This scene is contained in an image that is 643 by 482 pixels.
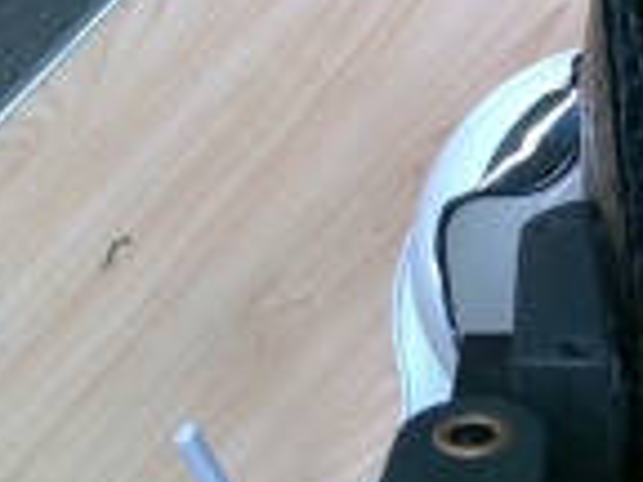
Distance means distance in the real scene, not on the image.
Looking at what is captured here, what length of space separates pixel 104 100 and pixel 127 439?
0.535 feet

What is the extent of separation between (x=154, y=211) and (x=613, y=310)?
0.385 m

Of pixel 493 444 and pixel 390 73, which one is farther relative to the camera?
pixel 390 73

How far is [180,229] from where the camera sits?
44.9 centimetres

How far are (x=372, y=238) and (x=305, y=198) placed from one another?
0.038 metres

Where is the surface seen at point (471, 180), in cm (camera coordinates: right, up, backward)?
(4.4, 1.8, -28.2)

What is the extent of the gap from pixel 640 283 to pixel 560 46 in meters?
0.351

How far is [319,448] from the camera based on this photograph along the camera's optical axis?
390 millimetres

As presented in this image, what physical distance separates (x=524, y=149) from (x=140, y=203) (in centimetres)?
23.2

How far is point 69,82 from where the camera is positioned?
0.502 meters

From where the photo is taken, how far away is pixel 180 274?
441 millimetres

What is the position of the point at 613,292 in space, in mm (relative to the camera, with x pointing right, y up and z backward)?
(27, -5, -88)

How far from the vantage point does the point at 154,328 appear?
0.436m

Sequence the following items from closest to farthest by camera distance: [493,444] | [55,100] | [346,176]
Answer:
[493,444] → [346,176] → [55,100]

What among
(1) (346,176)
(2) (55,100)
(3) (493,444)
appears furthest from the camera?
(2) (55,100)

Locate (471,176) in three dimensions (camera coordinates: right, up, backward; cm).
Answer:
(4.4, 1.9, -28.2)

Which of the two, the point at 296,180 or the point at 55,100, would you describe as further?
the point at 55,100

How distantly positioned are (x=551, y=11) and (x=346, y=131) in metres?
0.106

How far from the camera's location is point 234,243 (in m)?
0.437

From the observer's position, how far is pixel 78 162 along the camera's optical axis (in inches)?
19.00

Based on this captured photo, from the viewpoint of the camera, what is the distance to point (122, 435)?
423 mm

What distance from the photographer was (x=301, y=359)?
0.406m
